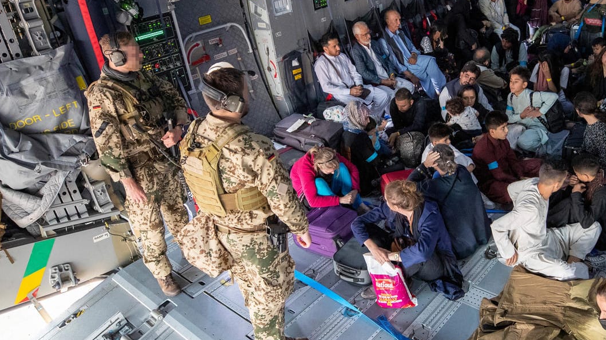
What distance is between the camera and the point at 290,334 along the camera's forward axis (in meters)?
3.93

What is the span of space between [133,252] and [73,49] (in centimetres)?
187

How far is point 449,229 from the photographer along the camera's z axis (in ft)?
13.5

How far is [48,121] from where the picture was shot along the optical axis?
4.44 m

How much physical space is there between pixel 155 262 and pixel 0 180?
1371 mm

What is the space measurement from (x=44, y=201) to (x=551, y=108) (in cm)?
478

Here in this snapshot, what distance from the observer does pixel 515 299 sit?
350cm

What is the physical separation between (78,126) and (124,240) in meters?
1.14

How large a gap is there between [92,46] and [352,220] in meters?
2.73

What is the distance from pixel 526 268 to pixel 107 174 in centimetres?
351

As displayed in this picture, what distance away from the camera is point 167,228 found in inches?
206

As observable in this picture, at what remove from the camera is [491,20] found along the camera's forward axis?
29.3ft

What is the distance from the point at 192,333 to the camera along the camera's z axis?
13.2ft

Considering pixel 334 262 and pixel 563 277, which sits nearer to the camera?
pixel 563 277

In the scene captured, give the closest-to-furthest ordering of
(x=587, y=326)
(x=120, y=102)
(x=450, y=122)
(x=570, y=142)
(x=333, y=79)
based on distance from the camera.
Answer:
1. (x=587, y=326)
2. (x=120, y=102)
3. (x=570, y=142)
4. (x=450, y=122)
5. (x=333, y=79)

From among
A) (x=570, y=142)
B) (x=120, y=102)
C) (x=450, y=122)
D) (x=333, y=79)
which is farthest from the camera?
(x=333, y=79)

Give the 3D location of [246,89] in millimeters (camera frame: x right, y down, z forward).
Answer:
(-322, -488, 3215)

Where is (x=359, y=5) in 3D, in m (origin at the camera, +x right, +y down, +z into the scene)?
(0.88, -2.53, 7.88)

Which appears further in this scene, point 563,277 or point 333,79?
point 333,79

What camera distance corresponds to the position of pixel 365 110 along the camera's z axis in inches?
241

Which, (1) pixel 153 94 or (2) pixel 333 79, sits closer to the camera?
(1) pixel 153 94

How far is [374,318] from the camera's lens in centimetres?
392

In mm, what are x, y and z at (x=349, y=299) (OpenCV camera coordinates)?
(379, 1013, 4141)
